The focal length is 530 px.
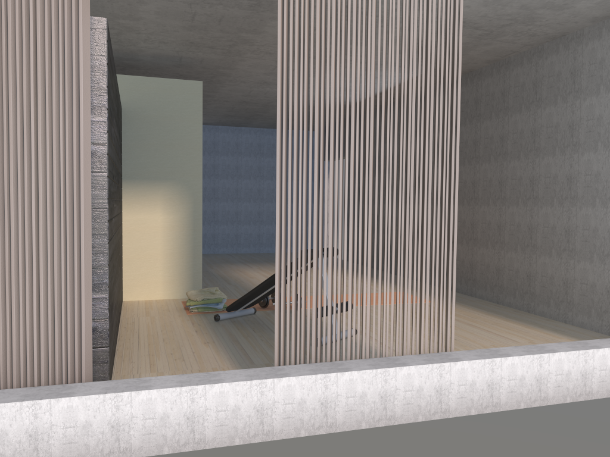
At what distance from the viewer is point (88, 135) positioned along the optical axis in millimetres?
2509

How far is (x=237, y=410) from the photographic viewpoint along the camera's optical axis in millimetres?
2549

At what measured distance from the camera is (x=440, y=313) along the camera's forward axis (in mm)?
3106

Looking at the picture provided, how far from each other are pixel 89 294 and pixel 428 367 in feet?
5.87

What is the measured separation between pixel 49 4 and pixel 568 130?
4521mm

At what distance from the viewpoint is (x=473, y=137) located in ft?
21.2

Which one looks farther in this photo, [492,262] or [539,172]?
[492,262]

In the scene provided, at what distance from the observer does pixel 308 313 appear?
9.37 ft

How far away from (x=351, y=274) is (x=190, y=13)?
117 inches

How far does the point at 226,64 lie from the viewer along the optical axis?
6297mm

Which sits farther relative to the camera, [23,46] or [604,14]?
[604,14]

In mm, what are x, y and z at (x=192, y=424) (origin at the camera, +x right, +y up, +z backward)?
(-531, -924, -2486)

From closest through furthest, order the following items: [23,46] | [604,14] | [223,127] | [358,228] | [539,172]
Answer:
[23,46] < [604,14] < [539,172] < [358,228] < [223,127]

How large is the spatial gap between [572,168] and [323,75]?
3.27 meters

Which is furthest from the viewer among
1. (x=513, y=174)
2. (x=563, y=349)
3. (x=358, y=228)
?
(x=358, y=228)

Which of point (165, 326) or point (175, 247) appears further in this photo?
point (175, 247)

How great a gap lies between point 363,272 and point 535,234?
3.25 meters

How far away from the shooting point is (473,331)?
15.4 feet

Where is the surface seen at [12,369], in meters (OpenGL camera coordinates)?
(-1.35, -0.65, -2.43)

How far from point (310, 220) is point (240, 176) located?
351 inches

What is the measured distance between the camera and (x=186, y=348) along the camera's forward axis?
13.3ft

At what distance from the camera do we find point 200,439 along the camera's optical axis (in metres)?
2.50

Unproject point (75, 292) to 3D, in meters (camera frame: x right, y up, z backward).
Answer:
(-1.08, -0.30, -2.50)
